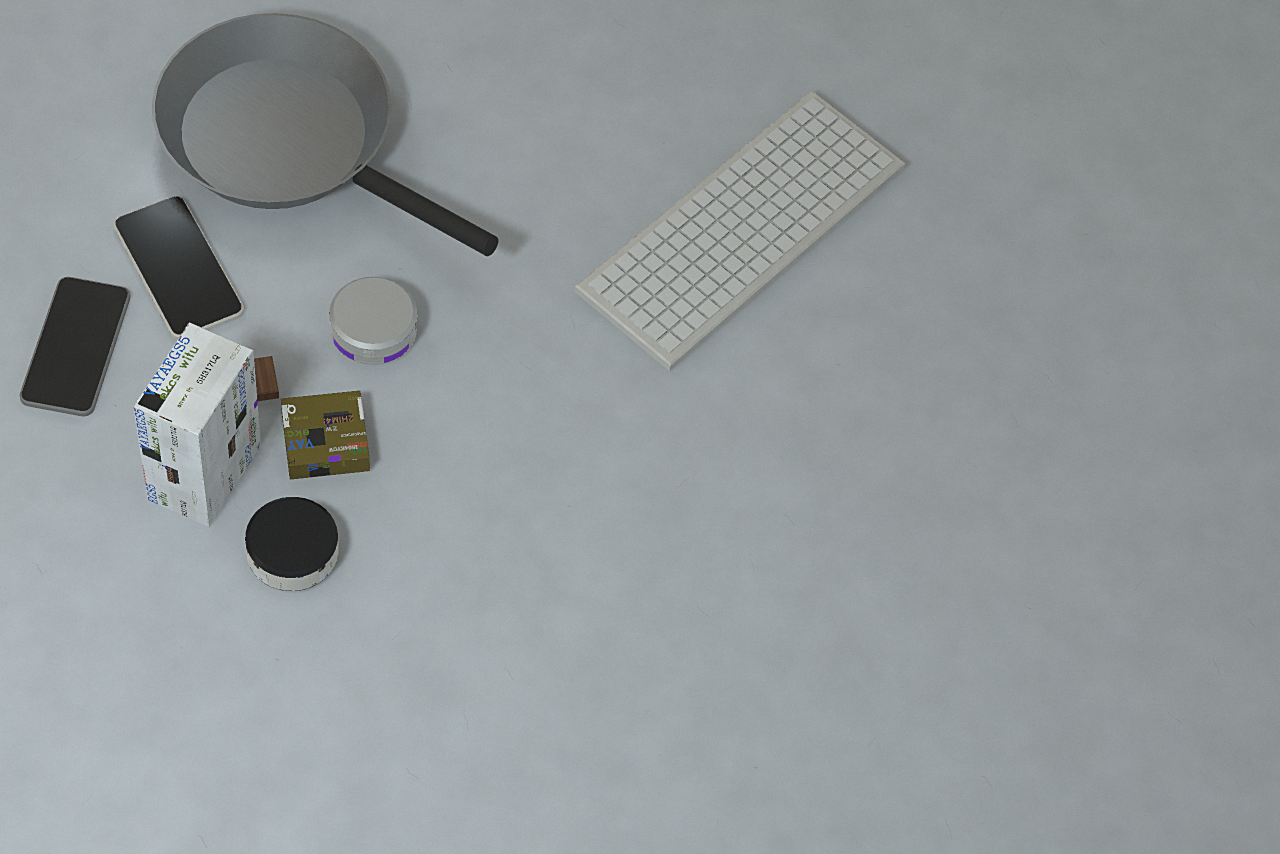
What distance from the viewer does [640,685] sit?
2480 mm

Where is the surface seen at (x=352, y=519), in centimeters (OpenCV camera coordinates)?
(-27.0, 8.7, 254.6)

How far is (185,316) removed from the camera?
2639 mm

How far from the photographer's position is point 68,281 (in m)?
2.649

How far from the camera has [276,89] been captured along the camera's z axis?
2796 millimetres

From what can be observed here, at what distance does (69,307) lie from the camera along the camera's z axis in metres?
2.634

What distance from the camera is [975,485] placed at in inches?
103.12

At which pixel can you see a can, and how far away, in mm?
(373, 320), 2621 mm

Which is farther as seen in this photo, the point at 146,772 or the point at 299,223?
the point at 299,223

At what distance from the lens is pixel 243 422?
249.7 cm

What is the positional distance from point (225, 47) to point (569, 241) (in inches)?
16.37

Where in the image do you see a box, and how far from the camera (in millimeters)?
[198,424], 2392 millimeters

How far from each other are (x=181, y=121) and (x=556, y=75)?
0.392 meters

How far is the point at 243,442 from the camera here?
99.32 inches

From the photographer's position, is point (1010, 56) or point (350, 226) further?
point (1010, 56)

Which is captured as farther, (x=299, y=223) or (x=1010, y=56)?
(x=1010, y=56)

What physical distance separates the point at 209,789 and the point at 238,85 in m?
0.783

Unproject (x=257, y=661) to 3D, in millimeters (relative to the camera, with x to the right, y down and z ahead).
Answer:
(-348, 213, 2463)

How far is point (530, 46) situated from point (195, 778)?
2.923ft
